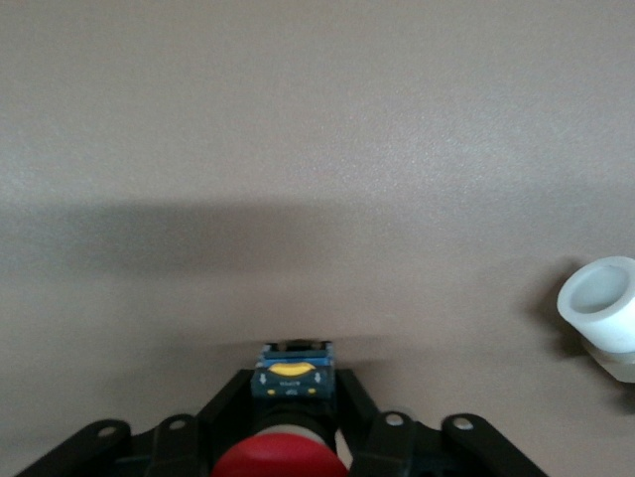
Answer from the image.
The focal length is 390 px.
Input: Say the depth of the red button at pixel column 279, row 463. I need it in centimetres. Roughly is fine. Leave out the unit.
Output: 10
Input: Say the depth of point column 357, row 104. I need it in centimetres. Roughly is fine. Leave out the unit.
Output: 16
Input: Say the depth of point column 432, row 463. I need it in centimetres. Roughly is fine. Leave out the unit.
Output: 10
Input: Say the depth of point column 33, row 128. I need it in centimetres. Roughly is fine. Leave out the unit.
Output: 15
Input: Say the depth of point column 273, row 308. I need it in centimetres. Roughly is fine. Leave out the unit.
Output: 17
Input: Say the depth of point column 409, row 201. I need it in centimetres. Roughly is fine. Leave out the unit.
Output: 17
